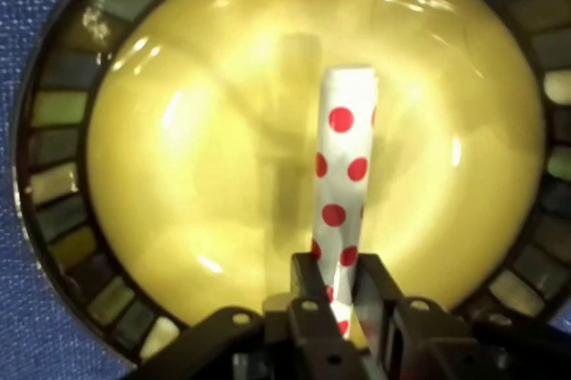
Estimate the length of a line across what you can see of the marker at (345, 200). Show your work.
Physical size ≈ 1.6 cm
Opposite edges: (315, 197), (363, 203)
Size in the image = √((363 - 315)² + (203 - 197)²) = 48 px
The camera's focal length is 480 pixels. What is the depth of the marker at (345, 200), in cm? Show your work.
Depth = focal length × physical size / size in the image = 480 × 1.6 / 48 = 16.0 cm
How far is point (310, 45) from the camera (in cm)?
17.1
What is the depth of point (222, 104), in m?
0.177
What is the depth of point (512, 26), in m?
0.157
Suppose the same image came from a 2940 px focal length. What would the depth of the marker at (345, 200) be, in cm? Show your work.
Depth = focal length × physical size / size in the image = 2940 × 1.6 / 48 = 98.0 cm
